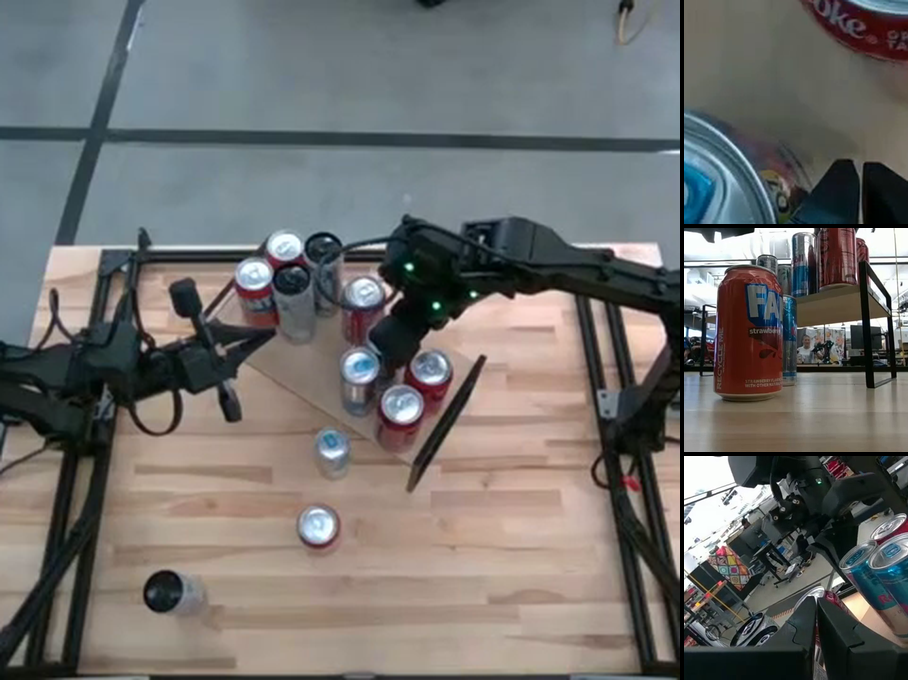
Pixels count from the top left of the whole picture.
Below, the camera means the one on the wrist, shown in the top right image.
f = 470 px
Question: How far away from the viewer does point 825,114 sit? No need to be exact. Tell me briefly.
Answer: The range from the camera to point 825,114 is 0.22 m.

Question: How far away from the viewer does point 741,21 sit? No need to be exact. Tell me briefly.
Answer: The range from the camera to point 741,21 is 0.23 m.

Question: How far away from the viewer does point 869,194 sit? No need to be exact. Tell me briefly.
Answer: The range from the camera to point 869,194 is 0.09 m.

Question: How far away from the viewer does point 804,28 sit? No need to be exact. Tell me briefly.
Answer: The range from the camera to point 804,28 is 0.22 m.

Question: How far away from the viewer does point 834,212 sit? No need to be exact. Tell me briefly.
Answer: The range from the camera to point 834,212 is 0.08 m.

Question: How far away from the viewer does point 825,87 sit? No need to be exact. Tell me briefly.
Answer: The range from the camera to point 825,87 is 0.22 m.

